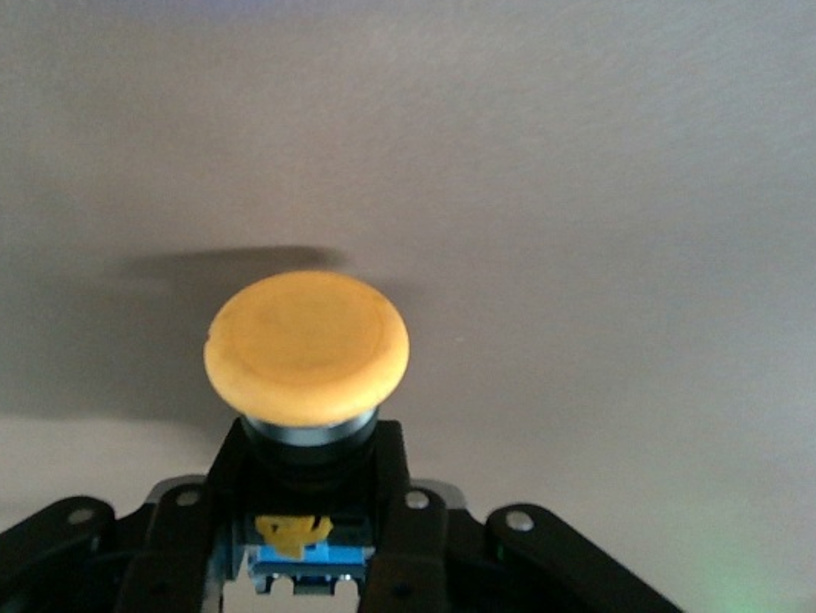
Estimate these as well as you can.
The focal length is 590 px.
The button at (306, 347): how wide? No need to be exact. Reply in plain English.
Approximately 0.04 meters.

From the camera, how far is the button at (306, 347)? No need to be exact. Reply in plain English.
Depth: 0.11 meters.

